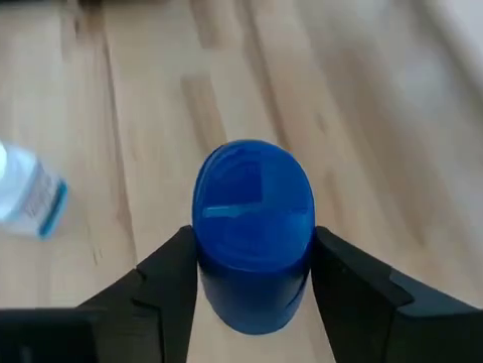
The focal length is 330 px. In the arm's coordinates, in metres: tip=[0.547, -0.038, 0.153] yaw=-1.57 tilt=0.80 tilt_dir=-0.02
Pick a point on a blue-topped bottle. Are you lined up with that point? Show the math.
Blue-topped bottle: at (253, 237)
Going straight down, the gripper lands at: (259, 239)
Offset right in the image ≈ -0.004 m
Offset up in the image ≈ -0.006 m
Image right, in the arm's axes = (cos(yaw), sin(yaw)) = (cos(-1.57), sin(-1.57)) = (0.001, -1.000)
Image up, in the arm's axes = (-sin(yaw), cos(yaw)) = (1.000, 0.001)
Move = offset right × image right + offset up × image up = -0.004 × (0.001, -1.000) + (-0.006) × (1.000, 0.001) = (-0.006, 0.004) m
Target = tip + move = (0.547, -0.038) + (-0.006, 0.004) = (0.541, -0.034) m
Distance to move = √((-0.006)² + 0.004²) = 0.007 m
Lined up (within 0.02 m)? 0.007 < 0.02, so yes
